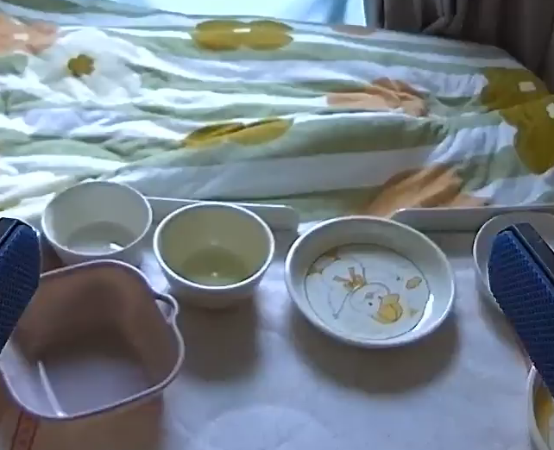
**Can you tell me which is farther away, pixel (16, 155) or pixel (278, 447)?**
pixel (16, 155)

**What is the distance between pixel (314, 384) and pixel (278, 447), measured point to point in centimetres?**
7.2 cm

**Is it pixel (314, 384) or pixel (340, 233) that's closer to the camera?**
pixel (314, 384)

